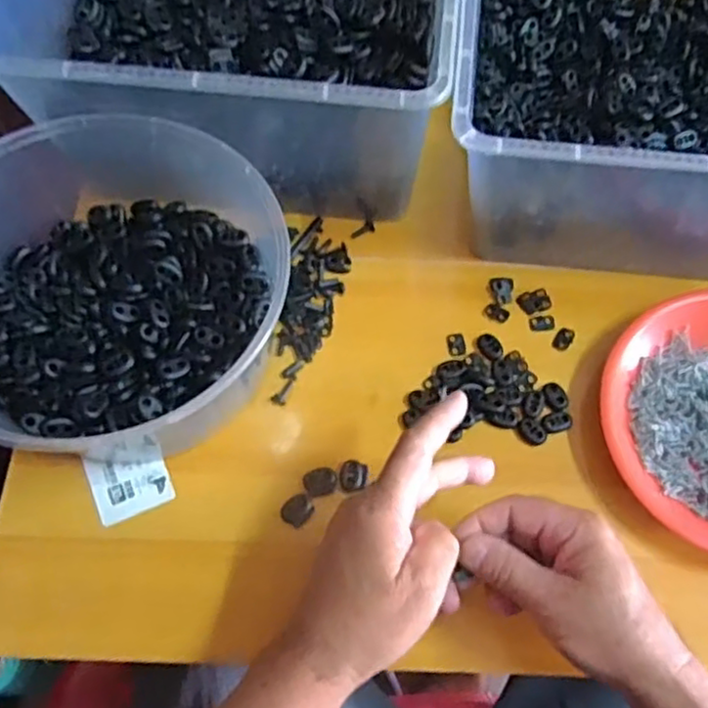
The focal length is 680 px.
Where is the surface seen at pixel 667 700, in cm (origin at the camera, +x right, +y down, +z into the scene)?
(15.9, 17.6, 31.3)

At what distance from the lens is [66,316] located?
48.2 cm

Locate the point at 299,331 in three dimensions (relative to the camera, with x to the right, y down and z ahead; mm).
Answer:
(-38, -14, 504)

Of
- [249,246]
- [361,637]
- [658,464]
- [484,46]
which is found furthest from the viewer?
[484,46]

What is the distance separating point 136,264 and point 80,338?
6.4 cm

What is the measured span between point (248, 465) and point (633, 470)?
0.26 metres

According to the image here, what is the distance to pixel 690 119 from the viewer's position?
536 mm

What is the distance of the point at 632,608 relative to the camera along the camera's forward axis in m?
0.32

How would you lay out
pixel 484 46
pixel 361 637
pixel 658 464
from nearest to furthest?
pixel 361 637, pixel 658 464, pixel 484 46

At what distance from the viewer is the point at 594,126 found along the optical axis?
0.53 meters

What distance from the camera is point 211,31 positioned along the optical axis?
549mm

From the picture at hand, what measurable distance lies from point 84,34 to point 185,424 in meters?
0.30

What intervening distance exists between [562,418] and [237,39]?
371mm

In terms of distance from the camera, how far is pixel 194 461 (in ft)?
1.53

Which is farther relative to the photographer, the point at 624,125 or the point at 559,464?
the point at 624,125

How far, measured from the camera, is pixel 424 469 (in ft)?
1.16

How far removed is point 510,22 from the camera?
583 mm

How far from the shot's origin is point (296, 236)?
1.799ft

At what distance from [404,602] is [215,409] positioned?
21.3cm

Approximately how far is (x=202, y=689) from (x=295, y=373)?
0.23 meters

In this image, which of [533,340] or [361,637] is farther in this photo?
[533,340]

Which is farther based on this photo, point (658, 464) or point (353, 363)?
point (353, 363)

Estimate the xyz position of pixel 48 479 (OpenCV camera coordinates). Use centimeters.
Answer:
(-20.4, 8.8, 47.1)
